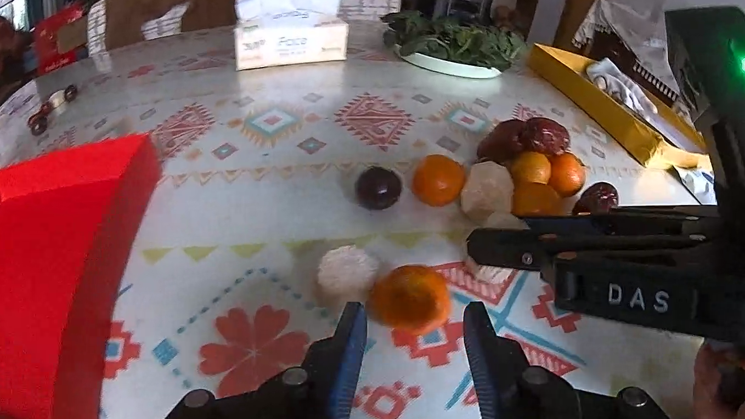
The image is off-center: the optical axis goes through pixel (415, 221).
Taking the camera as the origin, where is the tangerine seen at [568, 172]? Express it as x, y, z in meters along x right, y up, z forward.
Answer:
(0.115, 0.038, 0.234)
